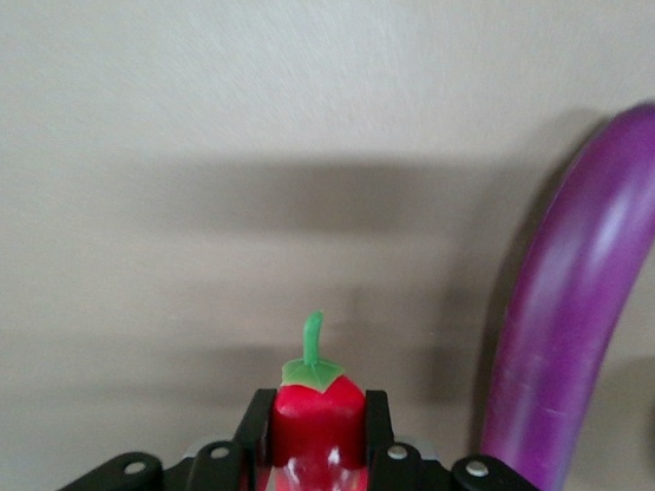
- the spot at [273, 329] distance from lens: 20.2 cm.
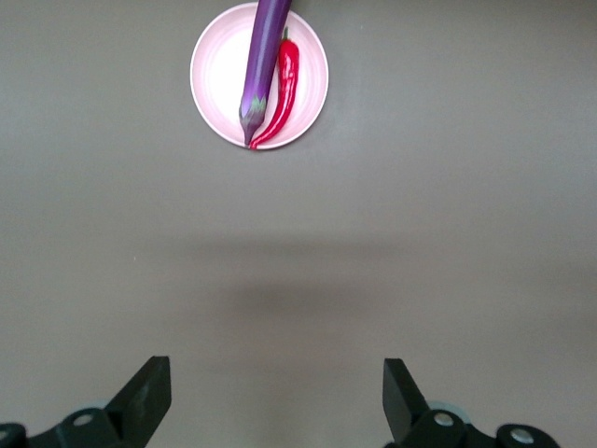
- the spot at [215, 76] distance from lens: 52.9 cm.
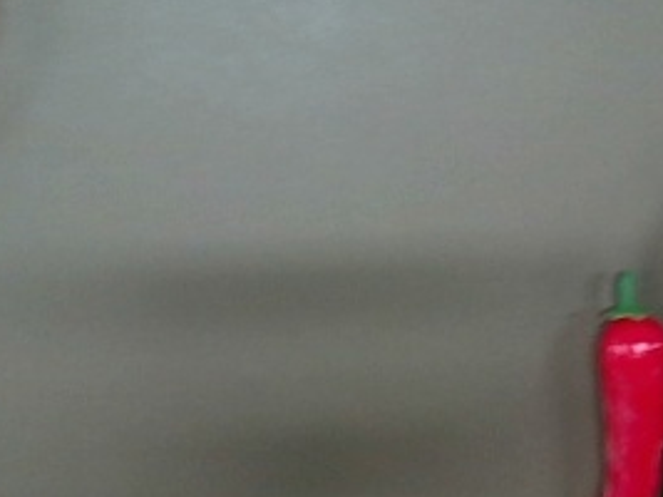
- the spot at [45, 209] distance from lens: 43.3 cm.
